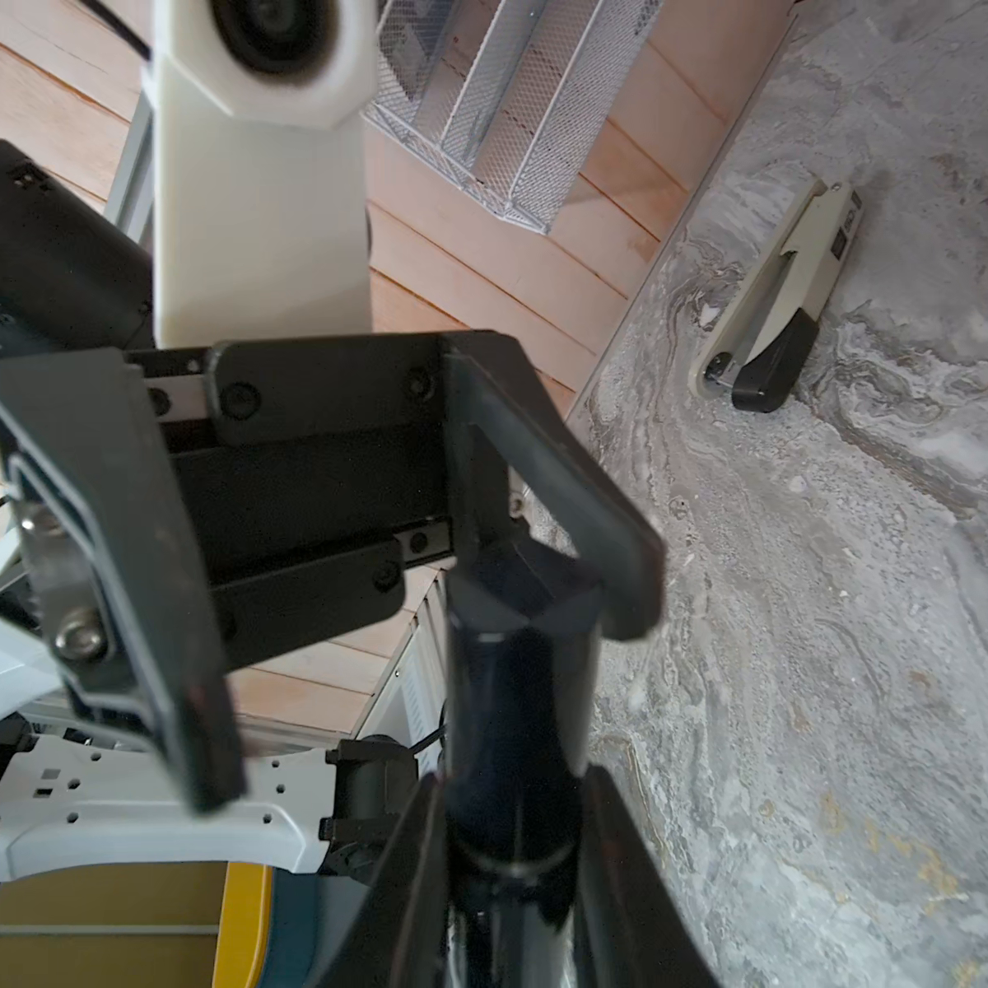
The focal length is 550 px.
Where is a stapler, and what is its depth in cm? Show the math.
Pixel: (755, 351)
Endpoints: (746, 276), (817, 315)
Size in pixels = √((817 - 746)² + (315 - 276)²) = 81 px
Actual size ≈ 5.6 cm
Depth = focal length × actual size / size in pixels = 550 × 5.6 / 81 = 38.0 cm
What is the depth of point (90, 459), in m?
0.081
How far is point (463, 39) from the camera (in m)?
0.442
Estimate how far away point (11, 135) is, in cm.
42.4
